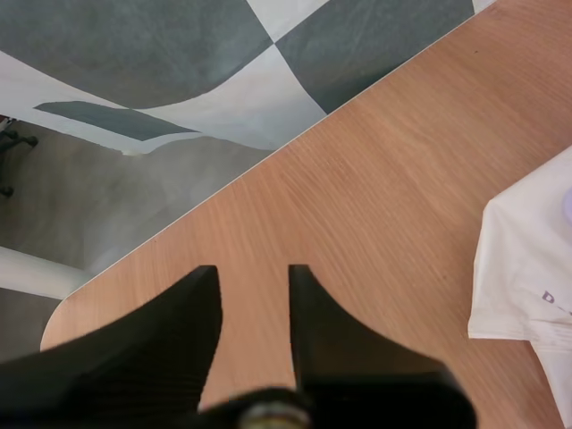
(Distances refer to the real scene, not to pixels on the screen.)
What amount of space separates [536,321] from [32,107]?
0.36 meters

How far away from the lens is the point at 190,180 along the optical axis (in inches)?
58.37

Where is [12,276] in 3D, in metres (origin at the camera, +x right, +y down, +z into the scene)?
(-0.283, 0.064, 0.347)

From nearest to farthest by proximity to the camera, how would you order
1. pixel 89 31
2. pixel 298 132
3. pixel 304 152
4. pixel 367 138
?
pixel 89 31
pixel 367 138
pixel 304 152
pixel 298 132

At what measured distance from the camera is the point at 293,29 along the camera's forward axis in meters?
0.28

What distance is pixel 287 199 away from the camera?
303mm

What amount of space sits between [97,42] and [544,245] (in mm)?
301

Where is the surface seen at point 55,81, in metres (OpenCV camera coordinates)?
(-0.176, -0.098, 0.256)

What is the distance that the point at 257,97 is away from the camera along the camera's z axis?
1.009 ft

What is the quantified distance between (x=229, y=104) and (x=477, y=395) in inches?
10.94

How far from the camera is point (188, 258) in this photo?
328 mm

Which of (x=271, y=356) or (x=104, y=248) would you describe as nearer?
(x=271, y=356)

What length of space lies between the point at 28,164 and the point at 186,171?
1549 millimetres

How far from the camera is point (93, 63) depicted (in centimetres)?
25.4

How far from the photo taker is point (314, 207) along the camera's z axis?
0.945 feet

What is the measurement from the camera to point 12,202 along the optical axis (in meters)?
2.19

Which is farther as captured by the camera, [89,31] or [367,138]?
[367,138]

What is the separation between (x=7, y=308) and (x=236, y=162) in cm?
143.9

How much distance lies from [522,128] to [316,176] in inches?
6.04

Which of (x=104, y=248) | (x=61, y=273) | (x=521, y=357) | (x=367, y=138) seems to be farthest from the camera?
(x=104, y=248)

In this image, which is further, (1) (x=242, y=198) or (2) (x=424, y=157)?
(1) (x=242, y=198)

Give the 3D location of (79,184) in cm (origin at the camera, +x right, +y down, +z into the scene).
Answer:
(-117.6, -15.8, 190.2)

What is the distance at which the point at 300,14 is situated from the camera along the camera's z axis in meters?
0.27
